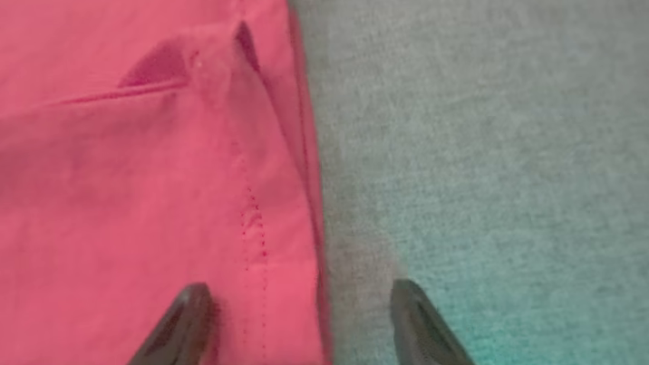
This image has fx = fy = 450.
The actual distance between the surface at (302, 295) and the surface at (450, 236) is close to 3.9 cm.
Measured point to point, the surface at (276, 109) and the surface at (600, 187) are 8.2 cm apart.
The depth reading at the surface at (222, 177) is 11.4 cm.
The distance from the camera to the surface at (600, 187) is 11.3 cm.
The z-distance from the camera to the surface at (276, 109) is 12.1 cm.
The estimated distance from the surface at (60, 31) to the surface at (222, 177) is 8.5 cm.
